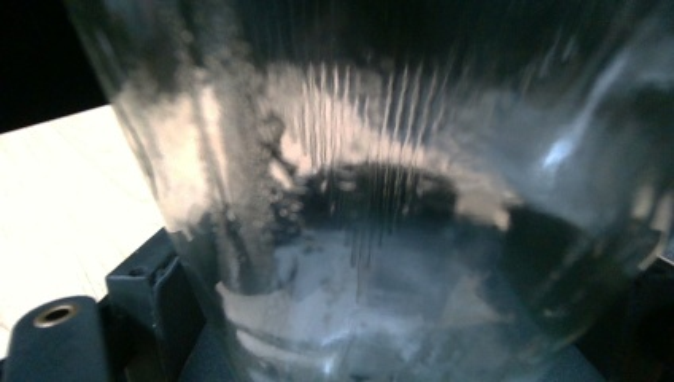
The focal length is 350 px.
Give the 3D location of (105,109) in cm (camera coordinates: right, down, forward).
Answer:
(-24.0, -8.5, 35.7)

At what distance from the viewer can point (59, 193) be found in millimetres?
266

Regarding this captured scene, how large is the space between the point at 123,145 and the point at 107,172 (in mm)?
39

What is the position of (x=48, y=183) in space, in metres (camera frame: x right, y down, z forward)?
(-0.229, -0.005, 0.273)

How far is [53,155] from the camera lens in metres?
0.299

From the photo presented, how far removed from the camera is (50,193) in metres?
0.266

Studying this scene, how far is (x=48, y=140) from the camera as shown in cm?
31.3

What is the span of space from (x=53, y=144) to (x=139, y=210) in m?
0.132

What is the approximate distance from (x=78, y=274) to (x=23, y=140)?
0.600ft

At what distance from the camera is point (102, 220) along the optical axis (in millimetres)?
250

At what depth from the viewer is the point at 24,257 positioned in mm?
223

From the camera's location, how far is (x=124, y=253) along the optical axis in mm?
229

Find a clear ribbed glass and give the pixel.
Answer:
(382, 207)

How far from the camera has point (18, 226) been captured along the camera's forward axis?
24.0 centimetres
